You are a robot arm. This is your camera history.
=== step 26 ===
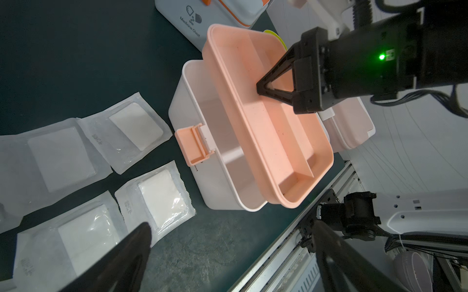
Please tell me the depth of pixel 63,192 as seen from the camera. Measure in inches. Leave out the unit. 8.5
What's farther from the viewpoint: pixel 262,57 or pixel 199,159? pixel 262,57
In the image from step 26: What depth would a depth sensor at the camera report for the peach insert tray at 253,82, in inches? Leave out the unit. 9.8
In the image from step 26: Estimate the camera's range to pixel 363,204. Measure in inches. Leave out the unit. 14.2
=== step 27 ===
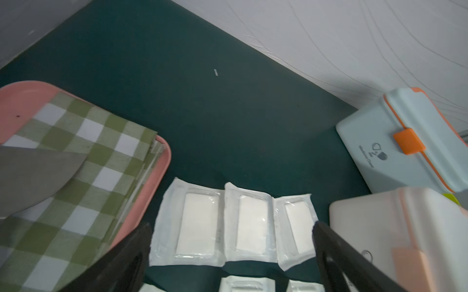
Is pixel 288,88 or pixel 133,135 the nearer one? pixel 133,135
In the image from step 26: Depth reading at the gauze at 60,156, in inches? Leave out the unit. 8.9
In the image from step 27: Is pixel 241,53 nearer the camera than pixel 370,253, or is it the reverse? pixel 370,253
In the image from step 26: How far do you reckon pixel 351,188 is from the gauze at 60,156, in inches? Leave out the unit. 30.1
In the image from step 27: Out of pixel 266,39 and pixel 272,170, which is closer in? pixel 272,170
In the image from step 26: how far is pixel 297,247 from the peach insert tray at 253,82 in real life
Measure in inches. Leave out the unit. 14.4
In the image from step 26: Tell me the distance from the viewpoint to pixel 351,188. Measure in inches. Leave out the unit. 22.9
